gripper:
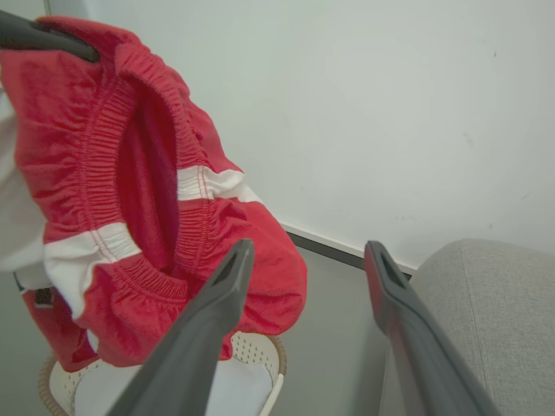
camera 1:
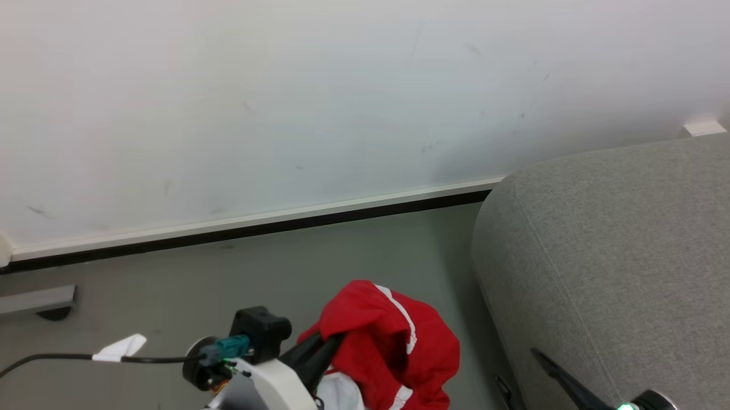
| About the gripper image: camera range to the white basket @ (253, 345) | 47.3 cm |
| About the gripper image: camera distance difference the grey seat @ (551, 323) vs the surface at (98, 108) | 8.6 cm |
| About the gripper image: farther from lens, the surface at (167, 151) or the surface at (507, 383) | the surface at (507, 383) |
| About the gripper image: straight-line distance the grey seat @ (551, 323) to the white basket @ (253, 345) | 41.7 cm |
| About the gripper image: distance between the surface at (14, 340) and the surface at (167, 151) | 68.6 cm |
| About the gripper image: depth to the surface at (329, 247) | 83.4 cm |
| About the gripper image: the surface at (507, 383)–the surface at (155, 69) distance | 35.3 cm |
